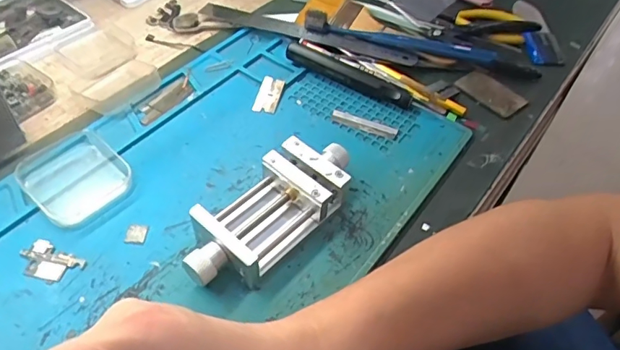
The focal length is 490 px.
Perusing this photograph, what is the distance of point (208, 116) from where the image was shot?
1.327ft

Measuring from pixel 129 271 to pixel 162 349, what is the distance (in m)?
0.153

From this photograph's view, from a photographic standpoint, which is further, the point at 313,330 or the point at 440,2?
the point at 440,2

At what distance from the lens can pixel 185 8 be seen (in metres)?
0.523

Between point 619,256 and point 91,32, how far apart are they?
47.9 centimetres

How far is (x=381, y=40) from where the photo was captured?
1.489 ft

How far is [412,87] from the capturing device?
42.7 centimetres

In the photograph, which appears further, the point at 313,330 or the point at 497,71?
the point at 497,71

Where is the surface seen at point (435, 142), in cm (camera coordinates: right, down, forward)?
(10.1, -2.6, 39.3)

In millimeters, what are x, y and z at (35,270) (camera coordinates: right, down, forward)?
(-174, 60, 307)

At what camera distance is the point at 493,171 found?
15.08 inches

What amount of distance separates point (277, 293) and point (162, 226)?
9.4 cm

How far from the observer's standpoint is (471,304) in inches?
10.39

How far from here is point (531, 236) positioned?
10.98 inches

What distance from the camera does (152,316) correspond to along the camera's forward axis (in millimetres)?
178

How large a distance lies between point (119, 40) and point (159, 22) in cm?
4.8

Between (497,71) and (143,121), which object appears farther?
(497,71)

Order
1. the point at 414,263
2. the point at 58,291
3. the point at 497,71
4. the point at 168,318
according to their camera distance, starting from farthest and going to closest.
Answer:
the point at 497,71, the point at 58,291, the point at 414,263, the point at 168,318

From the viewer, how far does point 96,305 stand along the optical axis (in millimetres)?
296

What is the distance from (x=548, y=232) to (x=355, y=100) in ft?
0.638

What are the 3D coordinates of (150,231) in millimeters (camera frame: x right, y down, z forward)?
(-108, 39, 331)

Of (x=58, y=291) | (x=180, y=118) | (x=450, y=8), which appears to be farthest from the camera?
(x=450, y=8)

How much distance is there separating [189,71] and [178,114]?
5.8 cm
